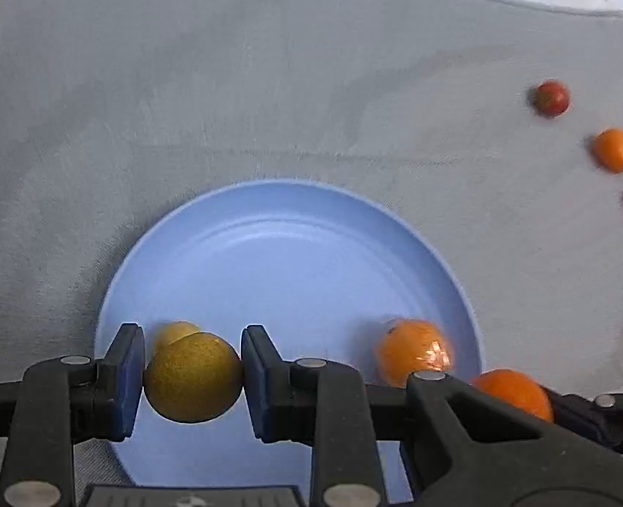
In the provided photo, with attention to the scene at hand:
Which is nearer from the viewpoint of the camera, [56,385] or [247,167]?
[56,385]

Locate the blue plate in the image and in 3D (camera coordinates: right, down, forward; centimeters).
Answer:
(288,263), at (-1.2, 0.5, 28.8)

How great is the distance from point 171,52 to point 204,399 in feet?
0.94

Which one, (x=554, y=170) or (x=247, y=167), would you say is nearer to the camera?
(x=247, y=167)

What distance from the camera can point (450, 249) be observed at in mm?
332

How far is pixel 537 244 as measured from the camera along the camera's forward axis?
0.35 m

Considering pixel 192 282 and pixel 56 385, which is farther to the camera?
pixel 192 282

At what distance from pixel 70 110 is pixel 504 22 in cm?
39.6

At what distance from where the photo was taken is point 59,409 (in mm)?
79

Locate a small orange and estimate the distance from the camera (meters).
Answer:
[414,352], 0.260 meters

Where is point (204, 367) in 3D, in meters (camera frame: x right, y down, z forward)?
(-0.026, 0.028, 0.131)

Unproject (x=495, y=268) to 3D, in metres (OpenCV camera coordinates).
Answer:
(0.118, 0.011, 0.334)

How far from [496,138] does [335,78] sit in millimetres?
130

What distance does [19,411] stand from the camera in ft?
0.25

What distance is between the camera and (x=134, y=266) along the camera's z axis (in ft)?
0.81

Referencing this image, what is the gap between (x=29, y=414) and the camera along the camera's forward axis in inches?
2.98

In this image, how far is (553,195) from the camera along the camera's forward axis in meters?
0.38

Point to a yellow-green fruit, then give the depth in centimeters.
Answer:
(193,377), 13.0 centimeters

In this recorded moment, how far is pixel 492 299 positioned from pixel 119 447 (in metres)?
0.23

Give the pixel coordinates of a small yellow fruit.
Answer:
(177, 332)

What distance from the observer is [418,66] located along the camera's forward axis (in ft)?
1.32
